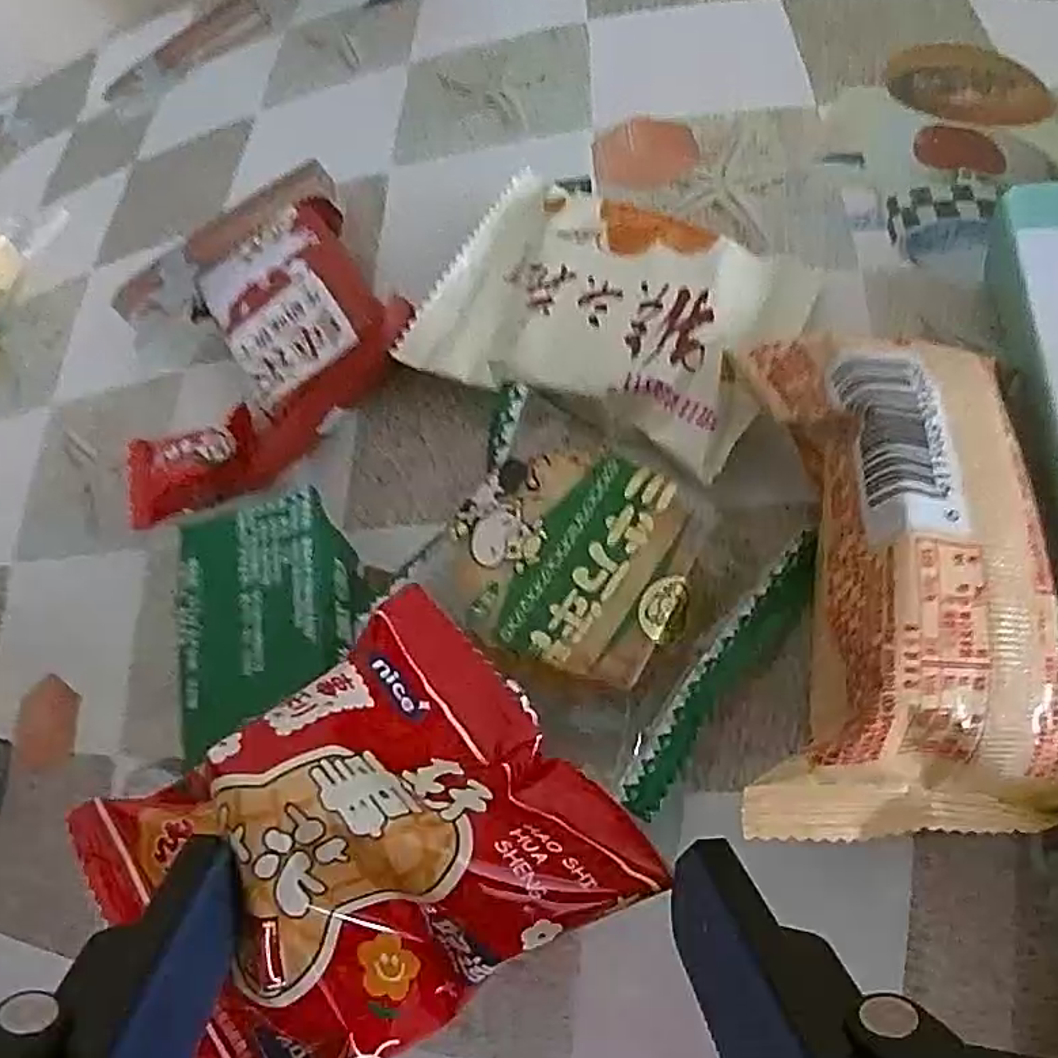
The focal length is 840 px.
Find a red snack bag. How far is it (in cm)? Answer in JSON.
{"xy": [406, 838], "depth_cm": 11.0}
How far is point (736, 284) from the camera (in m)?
0.163
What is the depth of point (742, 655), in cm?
15.5
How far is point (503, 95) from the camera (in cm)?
22.9
